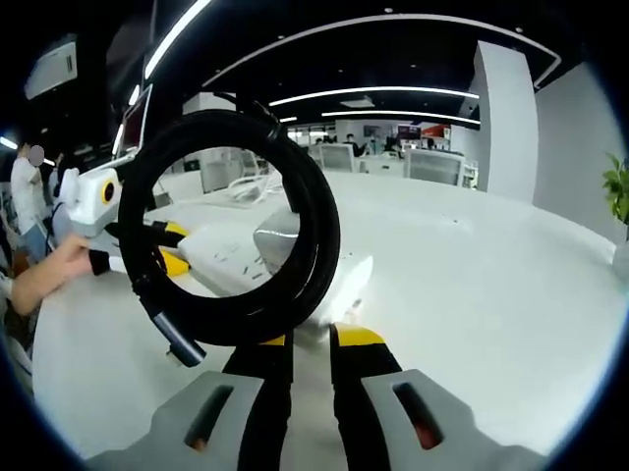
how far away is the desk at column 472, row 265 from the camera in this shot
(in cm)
Maybe 19 cm.
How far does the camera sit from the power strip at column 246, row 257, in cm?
Estimated at 18 cm.
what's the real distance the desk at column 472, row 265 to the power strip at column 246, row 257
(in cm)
Best guess: 25 cm.
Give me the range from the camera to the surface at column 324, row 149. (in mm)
Estimated at 2280 mm.
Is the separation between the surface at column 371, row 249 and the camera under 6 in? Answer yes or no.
no
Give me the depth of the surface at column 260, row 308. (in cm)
Around 8 cm.
